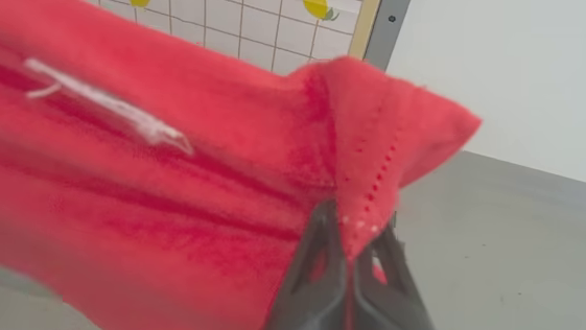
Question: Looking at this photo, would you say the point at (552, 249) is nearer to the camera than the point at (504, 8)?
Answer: no

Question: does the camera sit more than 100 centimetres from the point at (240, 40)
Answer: no

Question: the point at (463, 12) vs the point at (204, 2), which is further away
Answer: the point at (463, 12)

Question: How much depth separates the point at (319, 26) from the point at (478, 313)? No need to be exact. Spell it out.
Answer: twenty-one centimetres

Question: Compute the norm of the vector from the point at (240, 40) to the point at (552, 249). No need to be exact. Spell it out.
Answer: seventy-four centimetres

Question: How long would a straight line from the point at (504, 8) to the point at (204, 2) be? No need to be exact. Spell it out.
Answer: forty-seven centimetres

